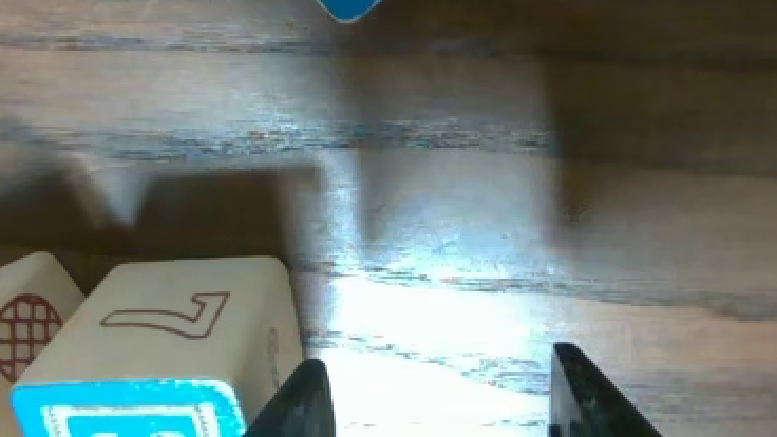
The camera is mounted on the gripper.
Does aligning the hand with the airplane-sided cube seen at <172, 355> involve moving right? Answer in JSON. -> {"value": false}
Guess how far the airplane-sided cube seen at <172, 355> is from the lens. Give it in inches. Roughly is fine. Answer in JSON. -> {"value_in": 3}
